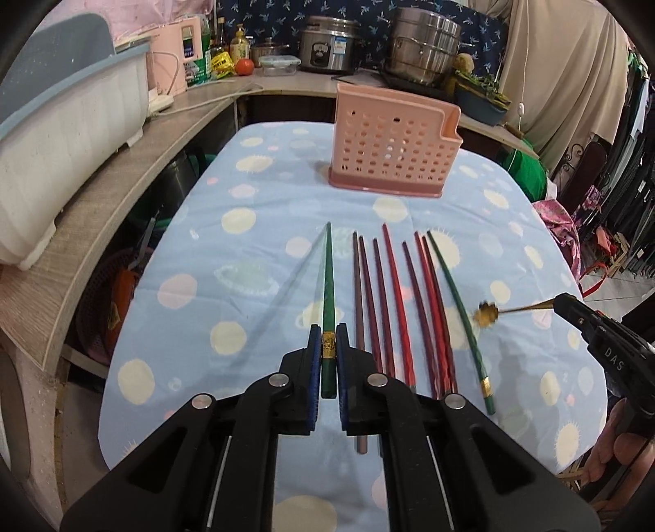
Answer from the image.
Compare the pink perforated utensil holder @ (395, 143) with the point at (235, 125): which one is closer to the camera?
=> the pink perforated utensil holder @ (395, 143)
Give me the range from the camera to the point at (123, 282). Roughly is fine.
=> 335 mm
Please report the distance between the lens and the point at (303, 366). Roughly is fine.
=> 82 mm
How much distance separates the camera from the point at (251, 261)? Roughly is fine.
=> 268 mm
Of the two, the point at (265, 182) and the point at (291, 437), which one is farther back?
=> the point at (265, 182)
How far is the pink perforated utensil holder @ (395, 143) located from the point at (251, 261)? Roughly is fine.
=> 237 mm
please estimate depth for the point at (381, 78)
Roughly is fine.
=> 865 mm
